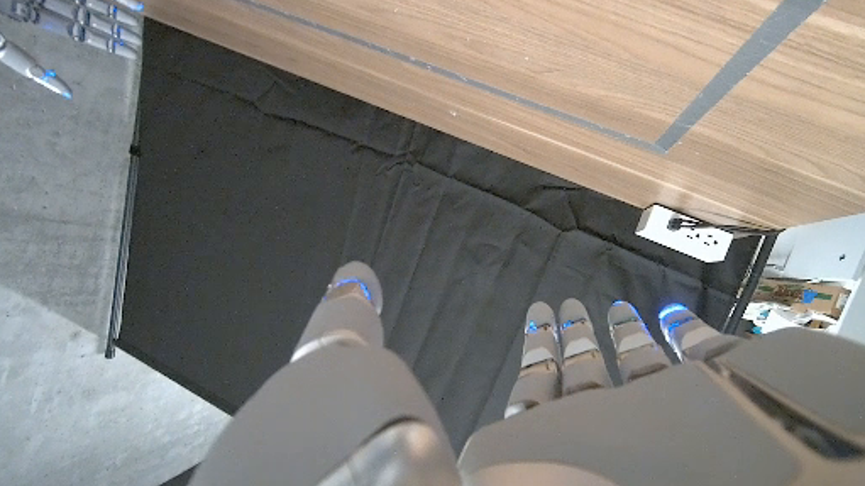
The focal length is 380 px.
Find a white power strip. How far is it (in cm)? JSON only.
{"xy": [703, 243], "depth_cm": 64.8}
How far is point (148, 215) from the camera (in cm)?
108.6
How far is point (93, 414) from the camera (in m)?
1.23
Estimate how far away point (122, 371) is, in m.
1.27
